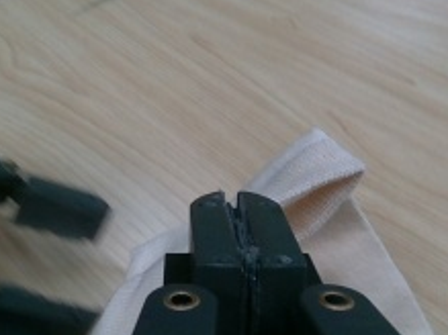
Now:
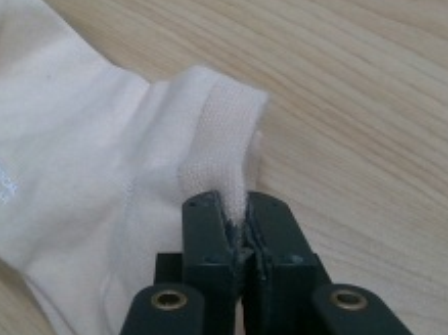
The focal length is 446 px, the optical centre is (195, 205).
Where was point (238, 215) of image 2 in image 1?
moved
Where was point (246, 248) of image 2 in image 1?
on the gripper
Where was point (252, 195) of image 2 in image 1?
on the gripper
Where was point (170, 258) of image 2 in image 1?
on the gripper
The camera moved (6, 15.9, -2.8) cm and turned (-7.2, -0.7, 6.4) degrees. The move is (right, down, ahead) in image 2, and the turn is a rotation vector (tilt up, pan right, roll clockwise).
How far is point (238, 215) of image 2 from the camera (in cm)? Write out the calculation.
Match in image 1: it moved, so can't triangulate
Depth ≈ 9.5 cm
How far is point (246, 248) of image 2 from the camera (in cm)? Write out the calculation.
Match in image 1: it moves with the camera, so can't triangulate
Depth ≈ 8.7 cm
